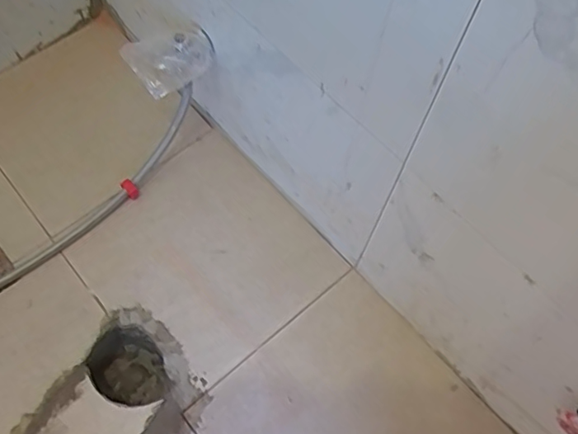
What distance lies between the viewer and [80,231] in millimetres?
745

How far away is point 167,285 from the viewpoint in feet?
2.371

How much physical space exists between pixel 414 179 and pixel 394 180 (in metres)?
0.030

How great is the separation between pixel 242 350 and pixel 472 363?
0.271m

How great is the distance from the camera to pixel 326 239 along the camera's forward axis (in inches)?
29.27

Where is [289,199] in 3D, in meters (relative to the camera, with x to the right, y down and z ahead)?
(0.000, -0.024, 0.749)

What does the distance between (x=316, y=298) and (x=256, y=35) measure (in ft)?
1.110

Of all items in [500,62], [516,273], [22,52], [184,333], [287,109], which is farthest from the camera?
[22,52]

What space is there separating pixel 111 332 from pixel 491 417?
0.472 m

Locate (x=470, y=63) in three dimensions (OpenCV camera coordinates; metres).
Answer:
(0.119, -0.101, 0.372)

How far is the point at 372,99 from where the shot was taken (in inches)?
19.01

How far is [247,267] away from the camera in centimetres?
73.4

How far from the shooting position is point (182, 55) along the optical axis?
652 millimetres

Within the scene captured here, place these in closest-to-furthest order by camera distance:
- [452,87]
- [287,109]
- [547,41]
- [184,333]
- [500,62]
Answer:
[547,41], [500,62], [452,87], [287,109], [184,333]

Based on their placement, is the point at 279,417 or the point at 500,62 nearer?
the point at 500,62

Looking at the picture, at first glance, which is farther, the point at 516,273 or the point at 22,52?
the point at 22,52

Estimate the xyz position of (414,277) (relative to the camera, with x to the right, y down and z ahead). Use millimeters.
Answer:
(139, 68, 626)

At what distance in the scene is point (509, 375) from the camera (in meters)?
0.586

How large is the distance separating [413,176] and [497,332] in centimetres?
18.6

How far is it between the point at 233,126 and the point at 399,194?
29.4 centimetres

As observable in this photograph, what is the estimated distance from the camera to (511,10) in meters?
0.321

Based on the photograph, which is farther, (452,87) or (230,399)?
(230,399)

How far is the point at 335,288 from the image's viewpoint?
72.8 cm
